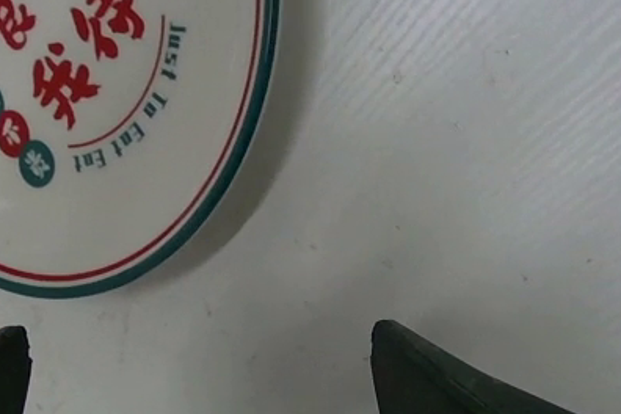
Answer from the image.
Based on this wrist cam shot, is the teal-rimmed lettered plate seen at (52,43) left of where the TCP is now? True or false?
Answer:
True
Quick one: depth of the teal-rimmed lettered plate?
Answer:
22.3 cm
